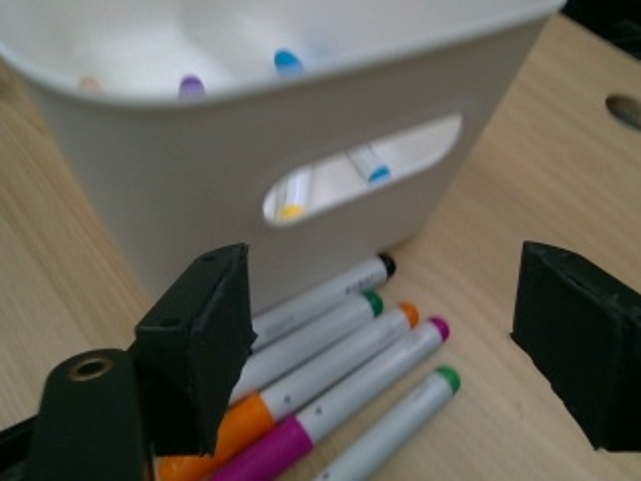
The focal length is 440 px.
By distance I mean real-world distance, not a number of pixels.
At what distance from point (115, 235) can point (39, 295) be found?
0.105 m

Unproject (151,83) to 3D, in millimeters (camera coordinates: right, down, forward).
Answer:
(-112, -105, 296)

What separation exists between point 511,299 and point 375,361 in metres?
0.097

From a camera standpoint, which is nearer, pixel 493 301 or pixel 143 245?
pixel 143 245

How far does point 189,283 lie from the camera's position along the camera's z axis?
7.9 centimetres

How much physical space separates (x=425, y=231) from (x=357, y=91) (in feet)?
0.538

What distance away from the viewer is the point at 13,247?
22.7 centimetres

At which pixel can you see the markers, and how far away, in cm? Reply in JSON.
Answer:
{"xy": [343, 351], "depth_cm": 20.2}

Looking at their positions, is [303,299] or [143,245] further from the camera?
[303,299]

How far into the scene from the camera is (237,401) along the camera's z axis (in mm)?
187

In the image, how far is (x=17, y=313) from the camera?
0.209m

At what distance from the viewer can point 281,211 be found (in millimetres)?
242

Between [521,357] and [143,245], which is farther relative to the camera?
[521,357]

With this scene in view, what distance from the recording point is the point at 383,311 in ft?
0.756

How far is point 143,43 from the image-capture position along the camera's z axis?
31.5 cm

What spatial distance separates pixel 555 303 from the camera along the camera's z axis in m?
0.081

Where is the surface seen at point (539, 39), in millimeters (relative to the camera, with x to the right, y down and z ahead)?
(211, -193, 404)

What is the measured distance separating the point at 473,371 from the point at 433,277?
0.181 feet
